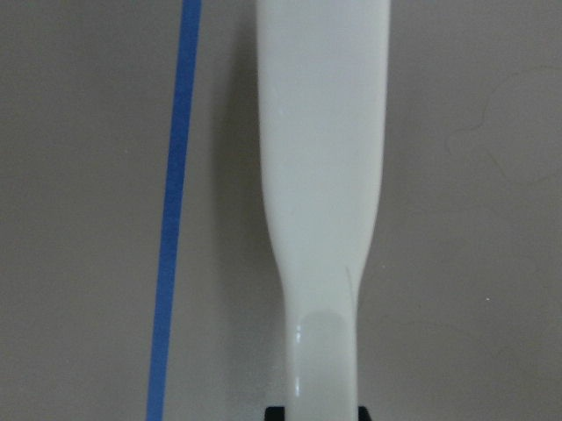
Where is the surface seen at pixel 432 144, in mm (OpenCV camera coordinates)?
(88, -38, 237)

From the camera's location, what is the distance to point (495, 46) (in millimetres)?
229

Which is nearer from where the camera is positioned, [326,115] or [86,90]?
[326,115]

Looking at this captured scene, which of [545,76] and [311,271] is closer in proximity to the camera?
[311,271]

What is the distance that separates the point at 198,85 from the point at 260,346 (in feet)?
0.52

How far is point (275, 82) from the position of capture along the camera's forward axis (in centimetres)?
15.1

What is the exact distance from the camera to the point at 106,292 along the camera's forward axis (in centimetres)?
23.8

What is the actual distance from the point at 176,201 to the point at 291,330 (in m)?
0.12

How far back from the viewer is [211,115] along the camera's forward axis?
226 mm

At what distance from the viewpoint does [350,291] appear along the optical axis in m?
0.15

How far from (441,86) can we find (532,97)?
0.183ft

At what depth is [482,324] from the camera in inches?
10.15

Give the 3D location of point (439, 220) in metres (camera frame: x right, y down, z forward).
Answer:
(0.095, 0.007, 0.245)

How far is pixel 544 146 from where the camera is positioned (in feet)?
0.79

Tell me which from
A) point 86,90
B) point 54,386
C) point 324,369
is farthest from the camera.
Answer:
point 54,386

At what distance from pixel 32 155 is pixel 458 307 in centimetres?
26.7

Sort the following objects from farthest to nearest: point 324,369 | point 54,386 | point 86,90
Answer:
point 54,386
point 86,90
point 324,369

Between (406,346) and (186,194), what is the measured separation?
0.17 m

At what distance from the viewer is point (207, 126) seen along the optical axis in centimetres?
22.7

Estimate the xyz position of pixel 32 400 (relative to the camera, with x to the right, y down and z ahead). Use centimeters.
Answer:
(-15.1, 11.6, 24.4)

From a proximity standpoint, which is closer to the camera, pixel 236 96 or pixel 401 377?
pixel 236 96

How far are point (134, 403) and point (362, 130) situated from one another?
0.707ft

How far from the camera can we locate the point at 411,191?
24.1 cm
